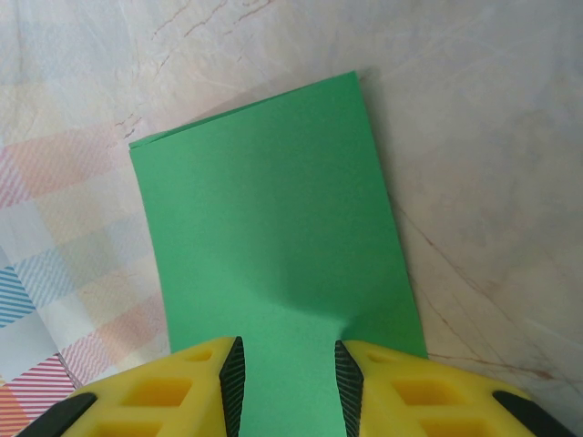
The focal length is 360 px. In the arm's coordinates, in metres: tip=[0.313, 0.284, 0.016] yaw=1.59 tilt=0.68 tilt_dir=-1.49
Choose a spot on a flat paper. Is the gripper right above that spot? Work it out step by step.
Flat paper: pixel (274, 228)
Going straight down, the gripper lands at: (305, 342)
Gap right in the picture ~ -0.009 m
Gap up in the picture ~ 0.032 m
Picture right, in the arm's axes = (cos(yaw), sin(yaw)) = (cos(1.59), sin(1.59)) = (-0.019, 1.000)
Picture up, in the arm's axes = (-sin(yaw), cos(yaw)) = (-1.000, -0.019)
Move = gap right * picture right + gap up * picture up = -0.009 * (-0.019, 1.000) + 0.032 * (-1.000, -0.019) = (-0.032, -0.010) m
Goal = tip + move = (0.313, 0.284) + (-0.032, -0.010) = (0.281, 0.274) m
Distance to move = sqrt((-0.032)**2 + (-0.010)**2) = 0.034 m
Lined up (within 0.02 m)? 0.034 >= 0.02, so no
